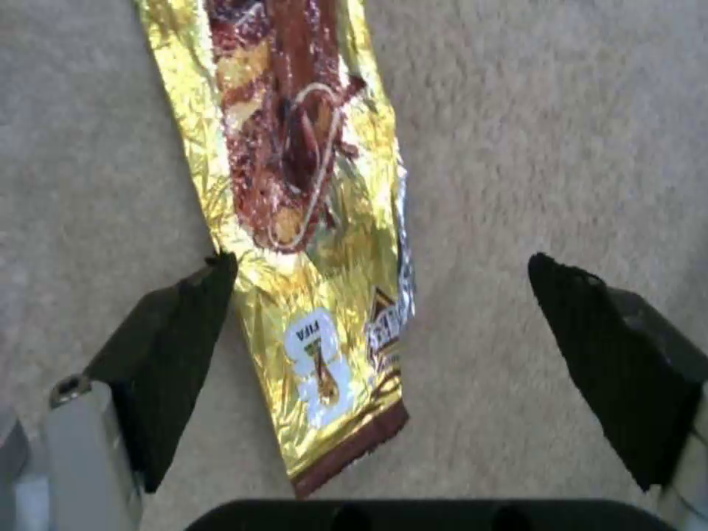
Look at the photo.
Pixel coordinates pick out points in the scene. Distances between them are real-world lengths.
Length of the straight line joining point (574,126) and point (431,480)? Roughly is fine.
~154 mm
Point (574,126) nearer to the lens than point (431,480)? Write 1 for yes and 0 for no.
0
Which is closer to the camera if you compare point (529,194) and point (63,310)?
Point (63,310)
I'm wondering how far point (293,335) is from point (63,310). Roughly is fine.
~69 mm
